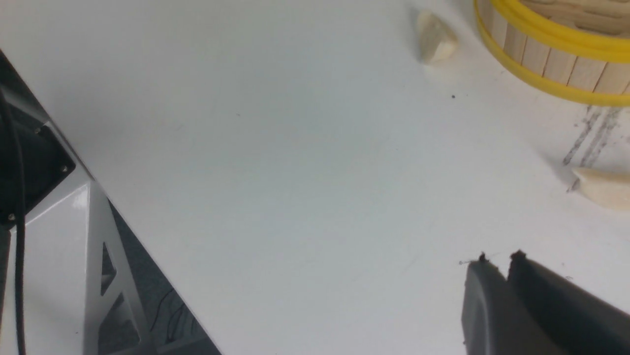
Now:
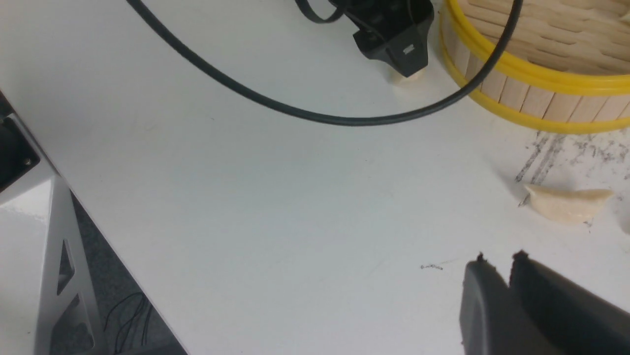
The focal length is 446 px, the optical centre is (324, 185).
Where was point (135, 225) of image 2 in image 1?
[166, 227]
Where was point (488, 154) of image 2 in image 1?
[532, 134]
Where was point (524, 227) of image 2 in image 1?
[575, 215]
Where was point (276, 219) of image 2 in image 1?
[304, 216]
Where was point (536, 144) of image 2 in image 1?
[586, 120]
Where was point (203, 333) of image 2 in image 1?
[236, 336]
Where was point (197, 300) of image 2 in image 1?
[229, 301]
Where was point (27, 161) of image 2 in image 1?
[64, 168]
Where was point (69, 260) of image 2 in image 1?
[111, 261]
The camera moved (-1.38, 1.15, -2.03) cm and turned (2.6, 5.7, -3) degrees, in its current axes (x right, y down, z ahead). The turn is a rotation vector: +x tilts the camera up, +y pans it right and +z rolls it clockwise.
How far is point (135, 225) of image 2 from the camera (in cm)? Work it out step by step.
Match in image 1: (166, 227)
Lens distortion: small
With the camera's turn undone = (166, 227) rotated by (-2.6, -5.7, 3) degrees = (110, 240)
Shift in x = 110 - 135 = -25 px
Pixels from centre = 110 - 324 = -214 px
Depth = (focal length · move right - pixels from centre · move ahead) / shift = (446 · (-1.38) - (-214) · (-2.03)) / (-25) = (-615.48 - 434.42) / (-25) = -1049.9 / (-25) = 42.0 cm
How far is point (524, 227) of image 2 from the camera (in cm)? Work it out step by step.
Match in image 1: (575, 215)
Lens distortion: small
With the camera's turn undone = (575, 215) rotated by (-2.6, -5.7, 3) degrees = (518, 245)
Shift in y = 245 - 227 = 18 px
Pixels from centre = 245 - 185 = 60 px
Depth = (focal length · move down - pixels from centre · move ahead) / shift = (446 · 1.15 - 60 · (-2.03)) / 18 = (512.9 - (-121.8)) / 18 = 634.7 / 18 = 35.3 cm
